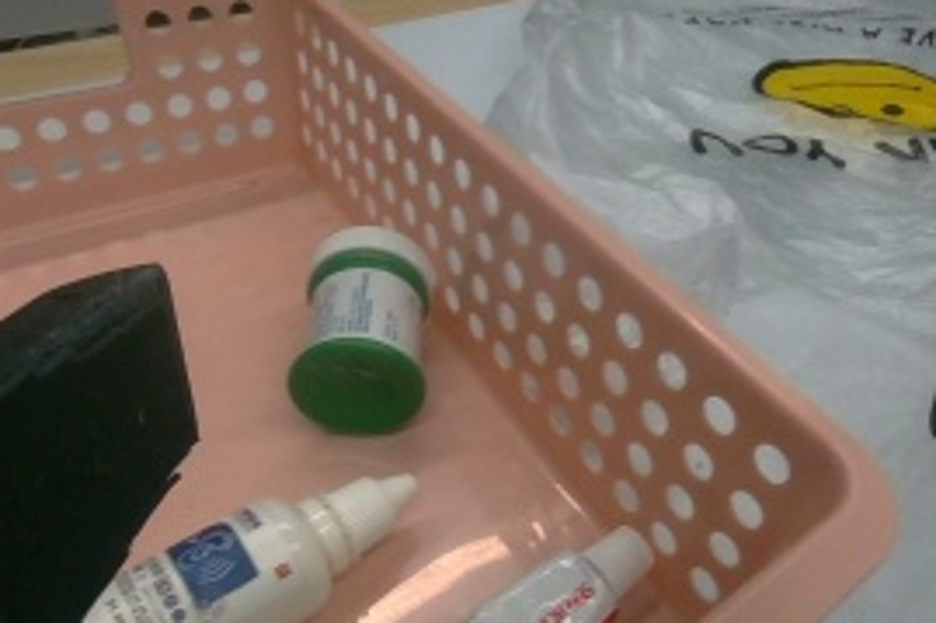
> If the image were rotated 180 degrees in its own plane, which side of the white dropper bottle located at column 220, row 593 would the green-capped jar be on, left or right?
Left
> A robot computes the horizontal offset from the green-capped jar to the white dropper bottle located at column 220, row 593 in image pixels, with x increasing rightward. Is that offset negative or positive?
Negative
